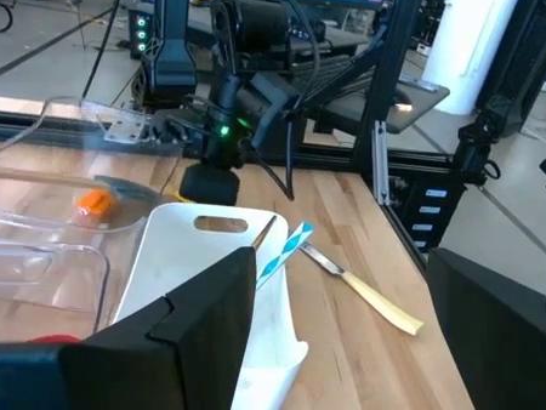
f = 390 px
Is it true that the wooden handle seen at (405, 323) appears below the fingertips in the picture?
yes
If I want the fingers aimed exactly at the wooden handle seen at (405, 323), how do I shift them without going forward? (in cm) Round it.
right by 9 cm and down by 22 cm
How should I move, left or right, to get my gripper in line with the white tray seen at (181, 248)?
left
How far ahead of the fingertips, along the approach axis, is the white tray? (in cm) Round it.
around 28 cm
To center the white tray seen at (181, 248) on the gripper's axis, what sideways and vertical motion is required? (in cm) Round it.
left by 15 cm and down by 14 cm
